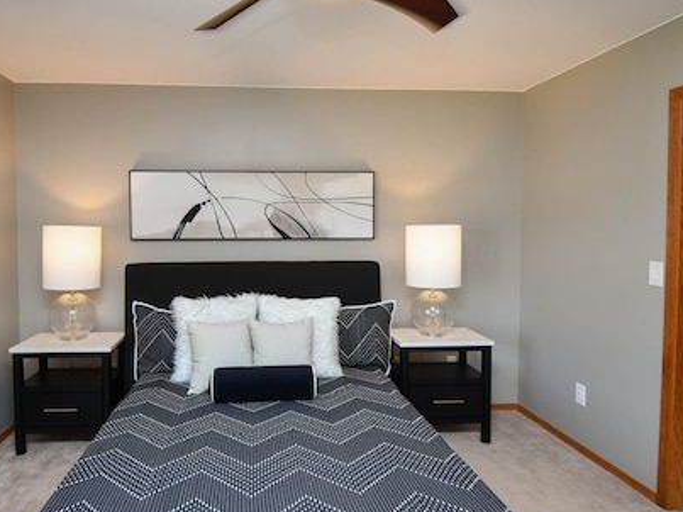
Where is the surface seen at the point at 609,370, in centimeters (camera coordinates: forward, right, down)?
(304, 150, 65)

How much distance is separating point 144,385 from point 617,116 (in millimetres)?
3058

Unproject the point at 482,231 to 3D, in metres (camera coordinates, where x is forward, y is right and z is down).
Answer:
(3.81, 1.02, -0.19)

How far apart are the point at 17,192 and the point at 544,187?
3666mm

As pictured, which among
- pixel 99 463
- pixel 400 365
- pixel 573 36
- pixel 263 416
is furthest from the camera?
pixel 400 365

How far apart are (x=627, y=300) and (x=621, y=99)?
43.9 inches

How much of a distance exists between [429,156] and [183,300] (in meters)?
2.05

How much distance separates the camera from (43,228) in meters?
2.89

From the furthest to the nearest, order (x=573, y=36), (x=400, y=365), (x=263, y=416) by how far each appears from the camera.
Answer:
(x=400, y=365) → (x=573, y=36) → (x=263, y=416)

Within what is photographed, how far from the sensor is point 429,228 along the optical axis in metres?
3.24

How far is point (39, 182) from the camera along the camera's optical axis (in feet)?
10.3

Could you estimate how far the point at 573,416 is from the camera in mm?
3332

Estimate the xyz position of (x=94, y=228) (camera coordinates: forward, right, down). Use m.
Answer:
(2.96, -1.60, -0.18)

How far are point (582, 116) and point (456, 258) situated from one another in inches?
45.3

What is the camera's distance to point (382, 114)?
3587 millimetres

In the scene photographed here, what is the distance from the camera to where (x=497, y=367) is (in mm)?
3910

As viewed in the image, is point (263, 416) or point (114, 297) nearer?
point (263, 416)

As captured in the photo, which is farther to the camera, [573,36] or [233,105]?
[233,105]

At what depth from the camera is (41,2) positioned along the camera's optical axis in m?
2.00

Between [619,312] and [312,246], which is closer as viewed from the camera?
[619,312]

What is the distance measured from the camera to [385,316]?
331cm

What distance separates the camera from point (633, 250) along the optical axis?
9.41 feet

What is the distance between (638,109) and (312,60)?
178cm
